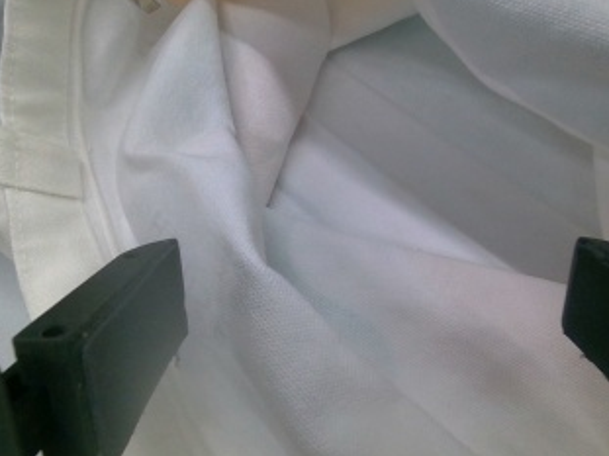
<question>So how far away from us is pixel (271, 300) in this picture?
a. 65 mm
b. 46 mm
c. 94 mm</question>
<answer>c.</answer>
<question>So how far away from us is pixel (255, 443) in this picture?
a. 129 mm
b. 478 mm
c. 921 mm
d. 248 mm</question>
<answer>a.</answer>
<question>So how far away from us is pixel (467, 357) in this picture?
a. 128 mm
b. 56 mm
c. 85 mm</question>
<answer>a.</answer>
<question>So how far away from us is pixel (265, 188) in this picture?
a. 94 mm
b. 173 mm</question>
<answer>b.</answer>
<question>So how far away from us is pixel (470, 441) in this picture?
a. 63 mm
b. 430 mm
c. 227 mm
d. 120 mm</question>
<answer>d.</answer>
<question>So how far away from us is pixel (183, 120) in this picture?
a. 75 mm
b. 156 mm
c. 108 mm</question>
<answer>b.</answer>
